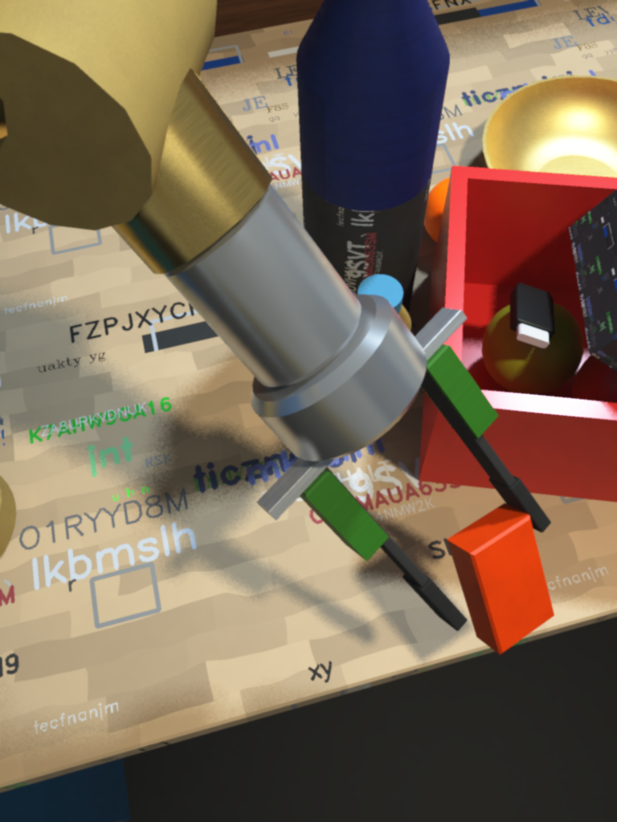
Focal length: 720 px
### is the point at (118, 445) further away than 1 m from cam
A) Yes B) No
B

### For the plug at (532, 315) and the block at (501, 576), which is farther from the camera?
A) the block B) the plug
B

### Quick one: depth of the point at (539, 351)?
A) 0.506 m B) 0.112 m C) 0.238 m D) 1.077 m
A

